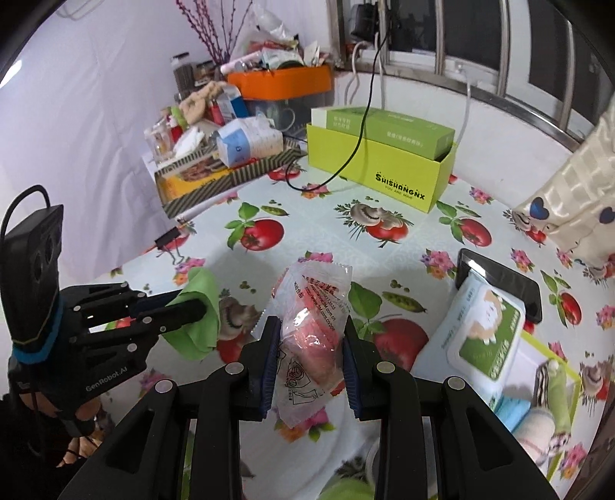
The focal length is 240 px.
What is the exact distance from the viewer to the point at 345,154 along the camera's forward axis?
1.293ft

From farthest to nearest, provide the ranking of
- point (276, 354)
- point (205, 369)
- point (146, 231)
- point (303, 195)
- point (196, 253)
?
1. point (146, 231)
2. point (303, 195)
3. point (196, 253)
4. point (205, 369)
5. point (276, 354)

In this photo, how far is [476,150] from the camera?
35.2 centimetres

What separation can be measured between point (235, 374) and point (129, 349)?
0.090 metres

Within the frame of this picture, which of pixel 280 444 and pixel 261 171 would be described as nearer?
pixel 280 444

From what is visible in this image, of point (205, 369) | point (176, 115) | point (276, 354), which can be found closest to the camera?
point (276, 354)

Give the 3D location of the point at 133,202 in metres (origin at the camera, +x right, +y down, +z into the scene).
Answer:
(-0.826, -0.281, 0.878)

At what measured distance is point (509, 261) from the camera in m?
0.277

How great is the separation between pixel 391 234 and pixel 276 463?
0.319 m

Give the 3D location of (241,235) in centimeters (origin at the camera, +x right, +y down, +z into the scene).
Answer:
(-9.9, -3.9, 35.0)

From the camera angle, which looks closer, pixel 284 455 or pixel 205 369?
pixel 284 455

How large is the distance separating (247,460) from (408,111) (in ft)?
2.134

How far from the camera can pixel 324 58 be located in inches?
16.72

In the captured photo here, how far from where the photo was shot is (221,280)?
11.66 inches

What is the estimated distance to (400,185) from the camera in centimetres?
35.8

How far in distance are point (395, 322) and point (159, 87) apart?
1134 millimetres

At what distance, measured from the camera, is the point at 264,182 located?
44.3cm

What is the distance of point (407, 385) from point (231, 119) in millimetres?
743

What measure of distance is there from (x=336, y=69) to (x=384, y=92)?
155 mm

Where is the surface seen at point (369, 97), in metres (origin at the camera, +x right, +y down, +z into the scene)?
(0.154, -0.407, 0.468)

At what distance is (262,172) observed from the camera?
0.473 m

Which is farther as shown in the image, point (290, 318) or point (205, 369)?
point (205, 369)

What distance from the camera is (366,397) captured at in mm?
67
